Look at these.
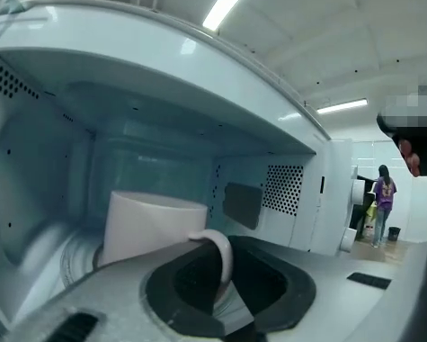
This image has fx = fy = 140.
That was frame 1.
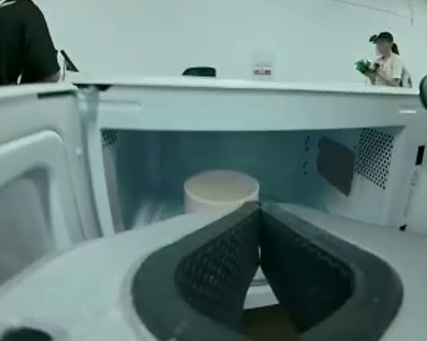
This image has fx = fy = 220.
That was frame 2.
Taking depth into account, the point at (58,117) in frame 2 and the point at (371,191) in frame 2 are 0.313 m apart.
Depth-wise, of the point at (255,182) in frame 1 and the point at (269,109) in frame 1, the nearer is the point at (269,109) in frame 1.
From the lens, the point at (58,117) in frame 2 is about 0.126 m away.
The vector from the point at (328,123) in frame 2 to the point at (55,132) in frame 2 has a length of 0.201 m.
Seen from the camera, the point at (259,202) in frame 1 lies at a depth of 0.195 m.
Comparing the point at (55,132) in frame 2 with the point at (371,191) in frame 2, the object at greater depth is the point at (371,191) in frame 2.
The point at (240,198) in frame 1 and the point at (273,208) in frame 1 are 0.072 m apart.
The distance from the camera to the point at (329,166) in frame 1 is 0.140 m.
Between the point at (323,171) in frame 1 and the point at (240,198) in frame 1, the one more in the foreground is the point at (323,171) in frame 1.
